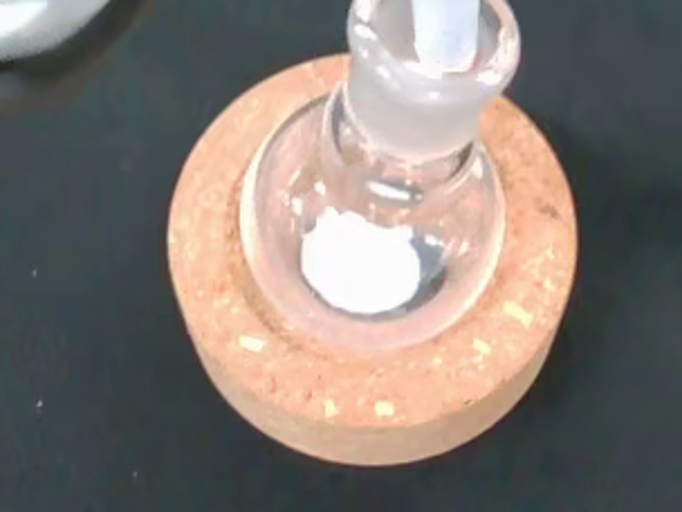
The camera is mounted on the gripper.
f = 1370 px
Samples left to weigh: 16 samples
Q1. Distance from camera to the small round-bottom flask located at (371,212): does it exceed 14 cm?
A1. yes

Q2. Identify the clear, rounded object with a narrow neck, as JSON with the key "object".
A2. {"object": "glass flask"}

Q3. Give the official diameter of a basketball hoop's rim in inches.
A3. 18 inches

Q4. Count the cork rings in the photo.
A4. There is one cork ring.

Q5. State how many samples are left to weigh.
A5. 16 samples

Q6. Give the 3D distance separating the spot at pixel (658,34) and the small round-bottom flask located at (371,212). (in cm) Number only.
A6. 10.5

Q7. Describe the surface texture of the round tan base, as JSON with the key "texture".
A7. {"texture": "grainy and speckled with lighter flecks"}

